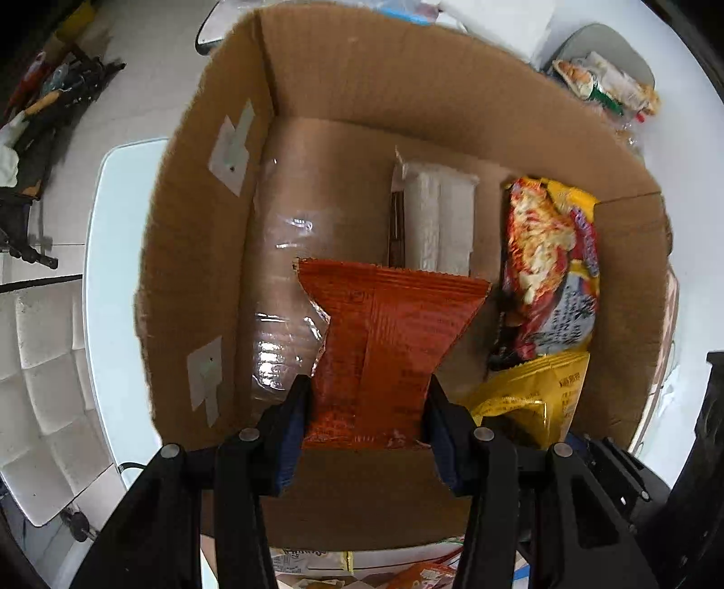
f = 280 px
How far from the camera would you say the spot at x=174, y=251 is (inches)? Digits only.

3.5

How far from the camera would you say the spot at x=470, y=121 is (inches)? Digits only.

5.7

How far from the camera would you say the spot at x=223, y=235 is (inches)? Digits only.

5.3

How far from the camera would you say the spot at x=230, y=215 is (inches)? Digits only.

5.4

How far from the camera would you say the spot at x=388, y=359 is (inches)? Digits only.

3.8

How far from the camera would you say the spot at x=519, y=388 is (inches)? Digits only.

4.5

Find the distance between the spot at x=357, y=406 and the camera. [inches] Digits only.

3.8

